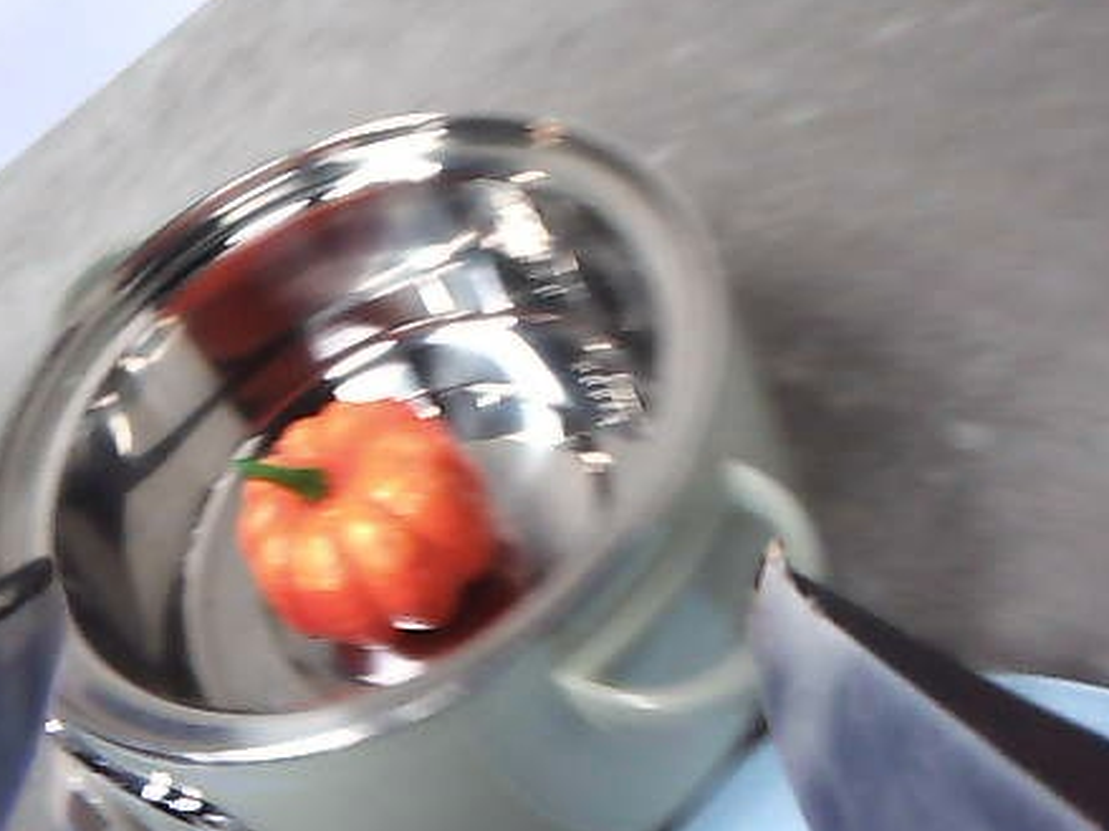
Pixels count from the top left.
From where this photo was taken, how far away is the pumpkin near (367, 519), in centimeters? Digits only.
33.8
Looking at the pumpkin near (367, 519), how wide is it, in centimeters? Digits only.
7.6
